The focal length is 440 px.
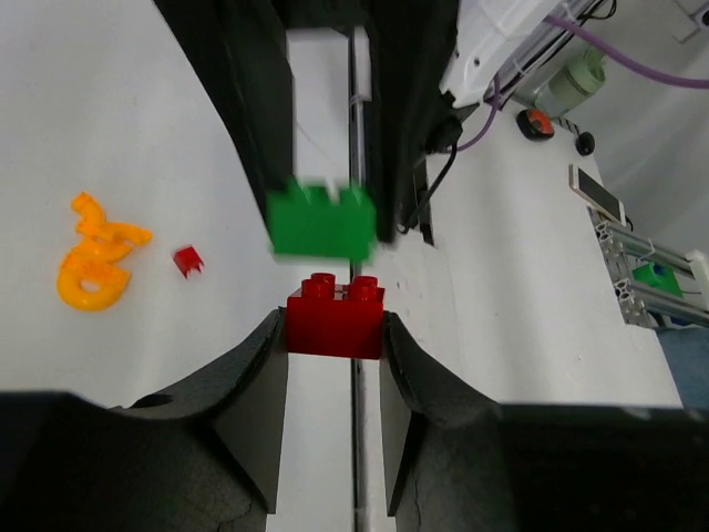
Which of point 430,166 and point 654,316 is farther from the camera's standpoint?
point 654,316

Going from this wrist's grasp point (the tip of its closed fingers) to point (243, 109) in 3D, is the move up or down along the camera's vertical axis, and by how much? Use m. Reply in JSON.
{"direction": "up", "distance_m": 0.060}

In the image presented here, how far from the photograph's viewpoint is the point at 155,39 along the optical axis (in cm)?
48.6

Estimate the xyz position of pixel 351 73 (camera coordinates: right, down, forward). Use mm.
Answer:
(-2, -289, 639)

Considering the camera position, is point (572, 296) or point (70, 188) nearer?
point (70, 188)

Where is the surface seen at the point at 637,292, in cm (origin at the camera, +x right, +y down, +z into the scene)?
(49.2, 4.0, 74.1)

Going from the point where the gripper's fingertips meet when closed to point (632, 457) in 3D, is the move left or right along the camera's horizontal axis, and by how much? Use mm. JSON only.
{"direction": "right", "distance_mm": 29}

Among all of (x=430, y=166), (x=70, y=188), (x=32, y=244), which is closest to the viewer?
(x=32, y=244)

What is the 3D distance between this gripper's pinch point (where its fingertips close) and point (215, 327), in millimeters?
259

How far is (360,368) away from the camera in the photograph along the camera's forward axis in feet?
0.307

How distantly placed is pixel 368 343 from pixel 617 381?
656 mm

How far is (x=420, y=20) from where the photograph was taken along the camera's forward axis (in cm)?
9.7

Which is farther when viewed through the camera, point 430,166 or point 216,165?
point 430,166

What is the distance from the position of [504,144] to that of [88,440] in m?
0.840

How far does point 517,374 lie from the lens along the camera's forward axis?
551mm

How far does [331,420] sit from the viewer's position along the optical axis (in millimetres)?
40

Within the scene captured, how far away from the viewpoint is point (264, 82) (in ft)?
0.388

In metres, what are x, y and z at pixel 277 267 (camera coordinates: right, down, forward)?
(-0.076, -0.001, 0.436)

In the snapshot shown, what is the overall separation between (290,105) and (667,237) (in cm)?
116.5

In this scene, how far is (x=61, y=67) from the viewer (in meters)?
0.414

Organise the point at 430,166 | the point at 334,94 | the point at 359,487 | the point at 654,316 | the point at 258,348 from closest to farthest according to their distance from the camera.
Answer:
1. the point at 359,487
2. the point at 258,348
3. the point at 334,94
4. the point at 430,166
5. the point at 654,316

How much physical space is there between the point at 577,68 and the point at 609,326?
1.657ft

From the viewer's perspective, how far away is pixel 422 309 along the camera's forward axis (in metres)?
0.503

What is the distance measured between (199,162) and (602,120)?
92.1 cm

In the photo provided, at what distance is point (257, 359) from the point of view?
100 millimetres

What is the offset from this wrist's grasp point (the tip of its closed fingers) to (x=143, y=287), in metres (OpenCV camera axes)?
(-0.171, -0.002, 0.215)

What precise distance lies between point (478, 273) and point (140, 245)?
1.388ft
